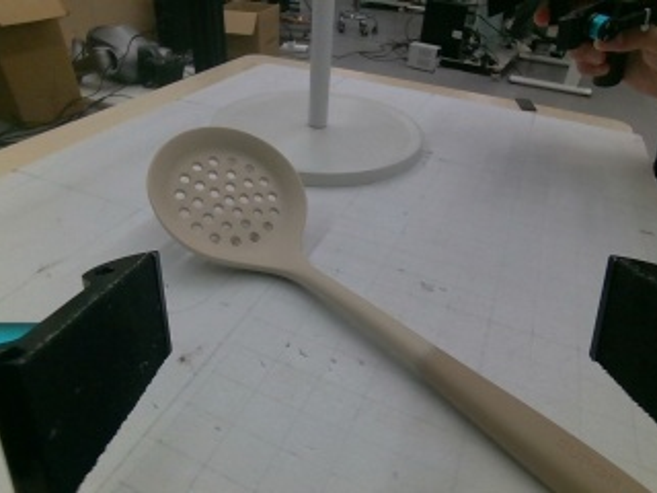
From the spot at pixel 370,469, how far is the spoon located at 239,206? Report lengths in centimeters. Tell me briefly.
My estimate is 18.2 centimeters.

